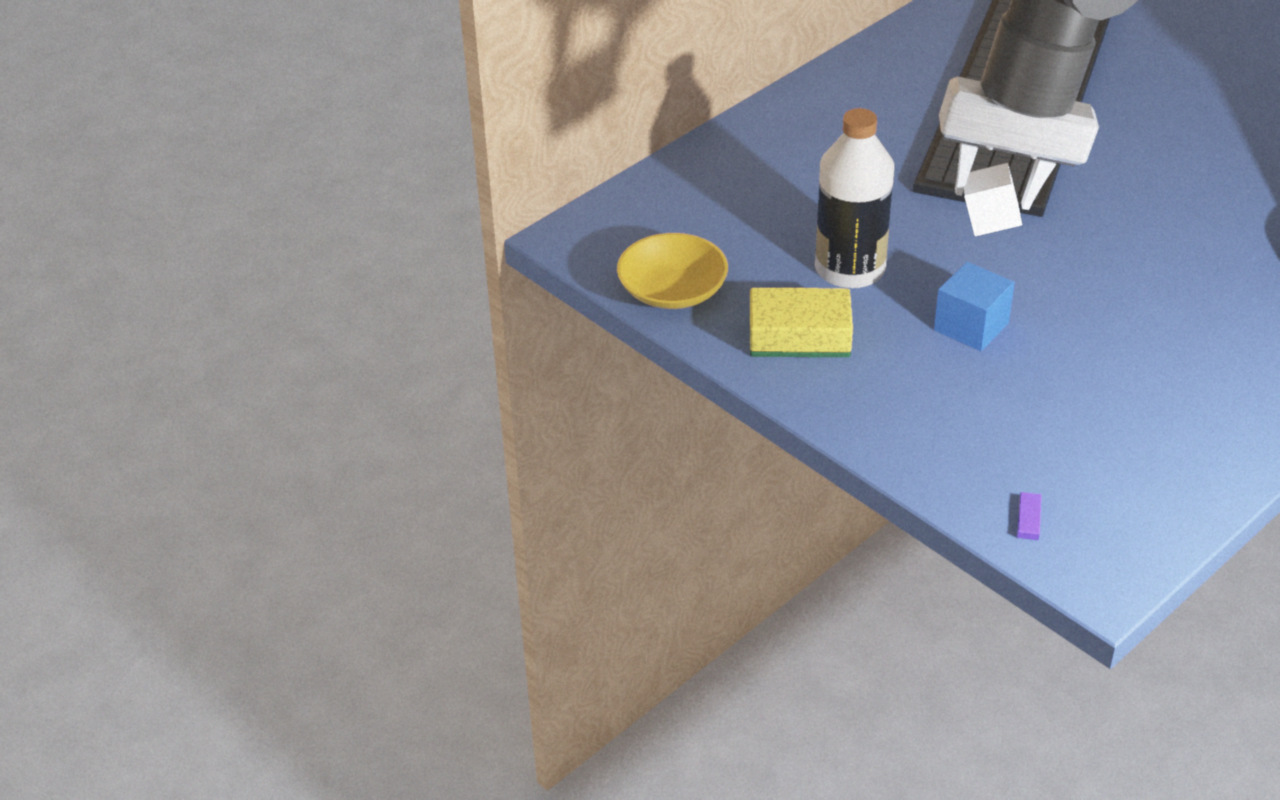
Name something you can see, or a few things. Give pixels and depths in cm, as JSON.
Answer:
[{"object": "block", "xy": [991, 199], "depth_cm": 146.2}, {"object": "bottle", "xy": [854, 204], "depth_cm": 172.6}]

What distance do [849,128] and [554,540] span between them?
69.2cm

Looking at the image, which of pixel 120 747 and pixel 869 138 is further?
pixel 120 747

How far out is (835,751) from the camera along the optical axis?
2.497 metres

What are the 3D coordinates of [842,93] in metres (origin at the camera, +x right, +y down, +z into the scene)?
(0.215, -0.325, 2.028)

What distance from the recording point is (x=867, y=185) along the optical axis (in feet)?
5.617

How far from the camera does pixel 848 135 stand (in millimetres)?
1702

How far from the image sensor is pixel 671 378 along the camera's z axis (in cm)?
219.0

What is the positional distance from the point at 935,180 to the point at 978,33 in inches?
10.94

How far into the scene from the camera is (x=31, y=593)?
2.730 meters

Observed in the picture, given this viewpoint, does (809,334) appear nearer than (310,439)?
Yes

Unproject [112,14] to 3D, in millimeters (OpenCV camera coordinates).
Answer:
(-1070, -782, 3872)

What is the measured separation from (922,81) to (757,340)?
48.1 cm

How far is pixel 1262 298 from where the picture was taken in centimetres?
176.7

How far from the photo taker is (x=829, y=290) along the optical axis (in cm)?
173.6

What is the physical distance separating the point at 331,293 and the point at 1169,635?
1.464 meters

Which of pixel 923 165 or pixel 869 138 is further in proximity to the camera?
pixel 923 165

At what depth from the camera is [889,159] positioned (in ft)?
5.671
